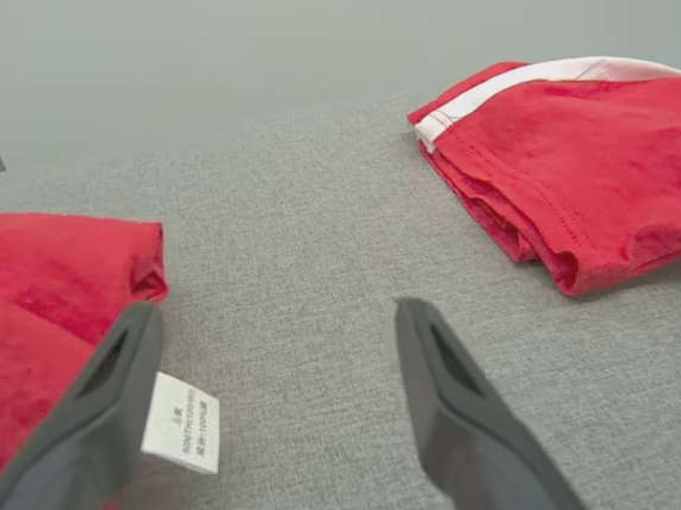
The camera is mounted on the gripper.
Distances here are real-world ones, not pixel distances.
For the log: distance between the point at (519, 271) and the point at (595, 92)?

14.5 cm

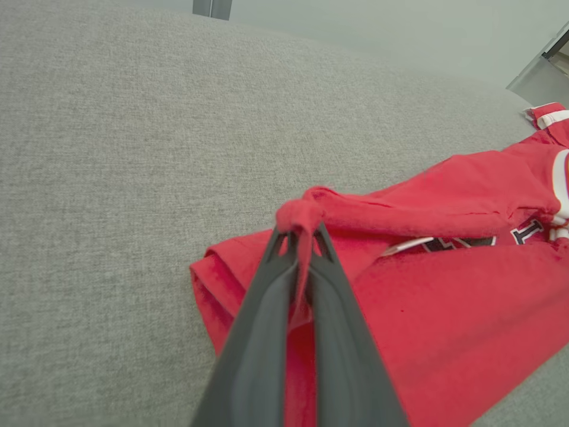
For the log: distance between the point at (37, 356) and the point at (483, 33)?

103.5 cm

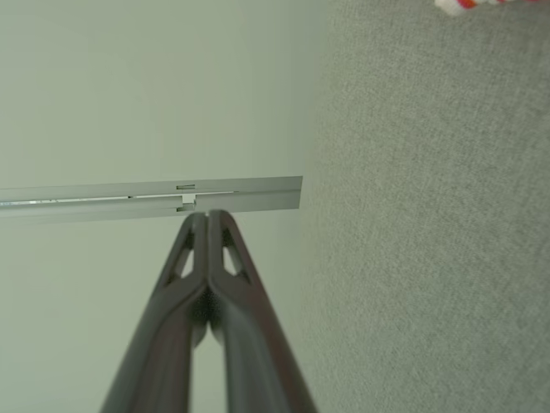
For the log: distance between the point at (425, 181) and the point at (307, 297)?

23.4 cm

